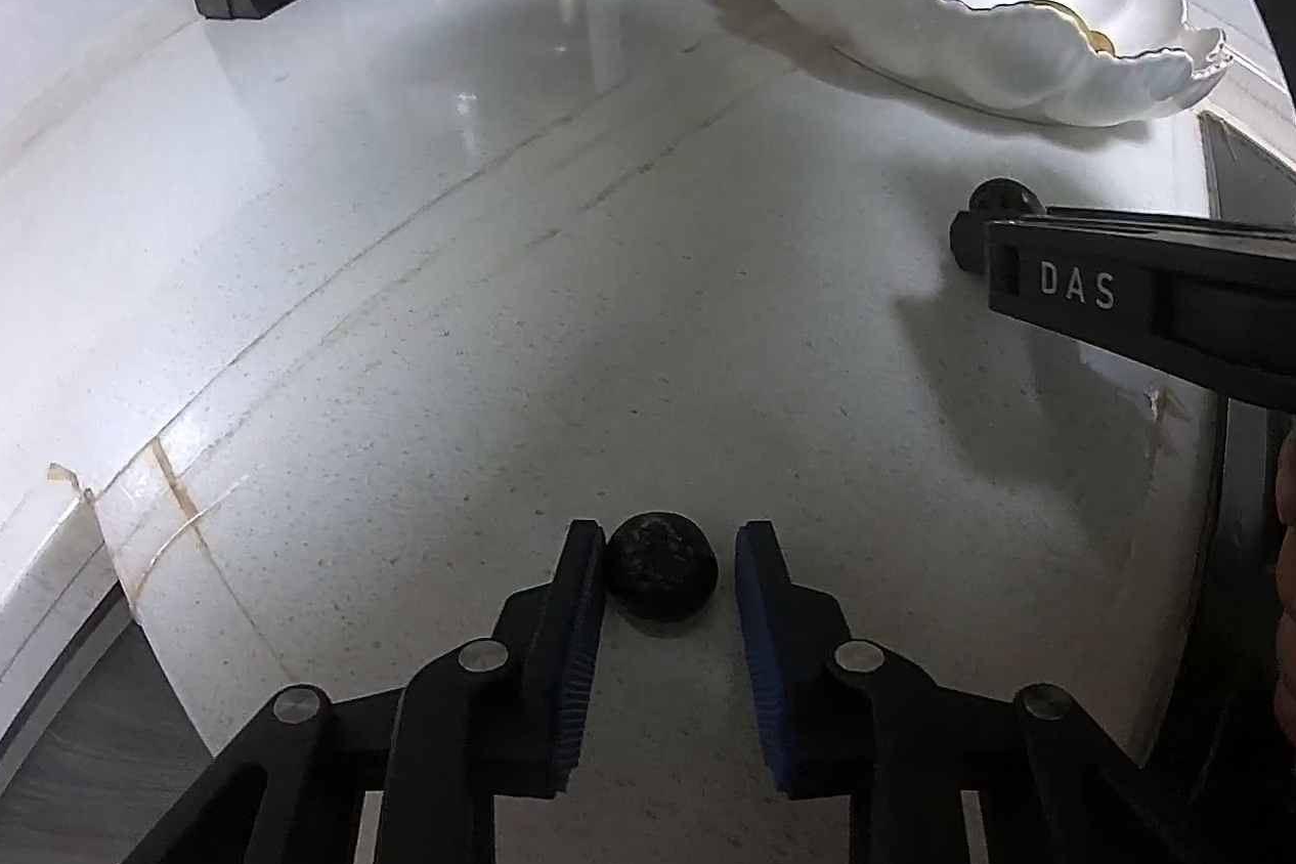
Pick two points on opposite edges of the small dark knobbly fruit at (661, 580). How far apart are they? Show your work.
Actual size ≈ 2.2 cm
Edges: (661, 512), (661, 622)
Apparent size = 622 - 512 = 110 px
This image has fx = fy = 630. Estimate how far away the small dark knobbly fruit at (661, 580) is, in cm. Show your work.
Distance = focal length × actual size / apparent size = 630 × 2.2 / 110 = 12.6 cm
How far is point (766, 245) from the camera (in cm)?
18.7
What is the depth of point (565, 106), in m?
0.242
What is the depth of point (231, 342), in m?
0.171
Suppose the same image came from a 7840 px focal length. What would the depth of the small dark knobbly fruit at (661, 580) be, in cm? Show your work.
Distance = focal length × actual size / apparent size = 7840 × 2.2 / 110 = 156.8 cm
